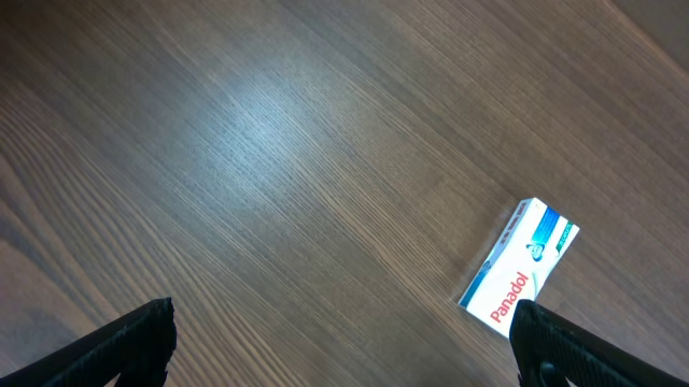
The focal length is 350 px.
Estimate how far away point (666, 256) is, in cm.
34.6
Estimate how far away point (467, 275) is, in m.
0.327
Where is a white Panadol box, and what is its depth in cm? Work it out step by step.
Position in the image: (536, 237)
Edge pixels: (482, 320), (553, 210)
Span in the image = sqrt((553 - 482)^2 + (320 - 210)^2) = 131 px
Actual span: about 11.8 cm
Depth = focal length * actual span / span in the image = 350 * 11.8 / 131 = 31.5 cm
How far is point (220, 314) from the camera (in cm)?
30.5
